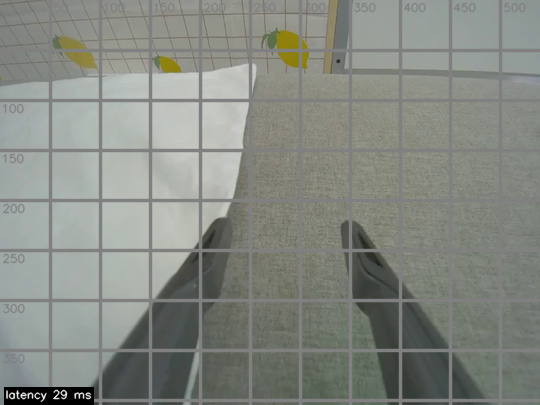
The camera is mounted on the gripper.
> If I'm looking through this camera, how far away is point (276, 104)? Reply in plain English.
I'd say 0.208 meters.
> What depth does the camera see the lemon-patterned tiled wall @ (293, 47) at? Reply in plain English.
0.689 meters, roughly.
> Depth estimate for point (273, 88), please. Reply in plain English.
It's about 0.229 meters away.
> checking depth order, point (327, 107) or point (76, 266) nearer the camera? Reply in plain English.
Point (76, 266), I think.
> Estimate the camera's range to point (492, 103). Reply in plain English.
About 0.218 meters from the camera.
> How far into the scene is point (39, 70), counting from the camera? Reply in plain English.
About 0.811 meters.
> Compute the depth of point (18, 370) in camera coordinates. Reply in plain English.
0.094 meters, roughly.
